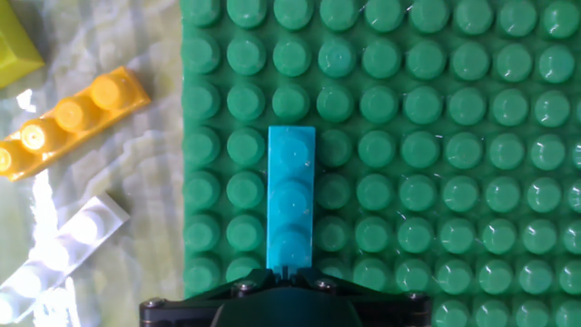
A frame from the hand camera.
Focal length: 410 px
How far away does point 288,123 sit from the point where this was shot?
It's roughly 29.2 centimetres from the lens.

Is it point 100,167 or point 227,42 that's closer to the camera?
Point 227,42 is nearer the lens.

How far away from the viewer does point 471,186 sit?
29.8 centimetres.

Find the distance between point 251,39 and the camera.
The depth is 28.1 centimetres.

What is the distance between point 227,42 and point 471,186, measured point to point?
Best guess: 20.2 centimetres.

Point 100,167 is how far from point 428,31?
Approximately 28.0 centimetres.

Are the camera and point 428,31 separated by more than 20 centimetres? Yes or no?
Yes.

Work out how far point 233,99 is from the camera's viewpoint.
Close to 28.3 centimetres.

